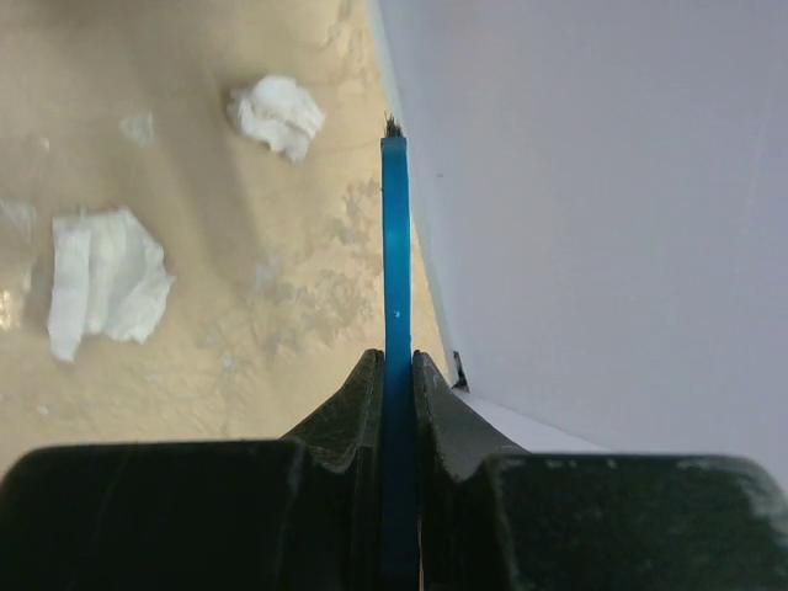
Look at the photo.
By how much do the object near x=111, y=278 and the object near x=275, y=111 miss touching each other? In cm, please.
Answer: 7.7 cm
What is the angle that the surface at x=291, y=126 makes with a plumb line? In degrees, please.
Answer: 42 degrees
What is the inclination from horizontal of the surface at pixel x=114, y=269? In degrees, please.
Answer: 6 degrees
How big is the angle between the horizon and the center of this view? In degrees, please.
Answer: 39 degrees
